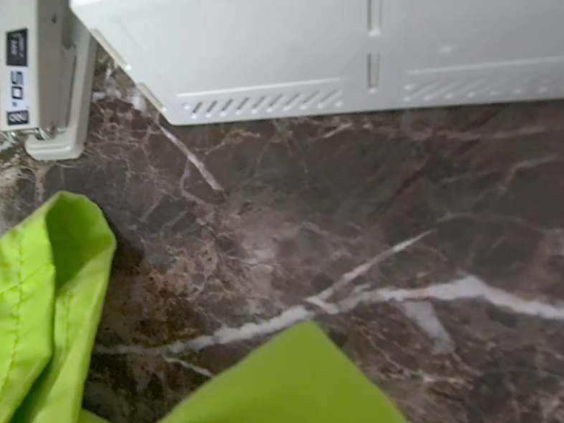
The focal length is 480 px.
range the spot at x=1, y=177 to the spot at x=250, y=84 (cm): 14.6
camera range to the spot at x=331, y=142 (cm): 20.9
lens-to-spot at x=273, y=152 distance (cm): 21.2
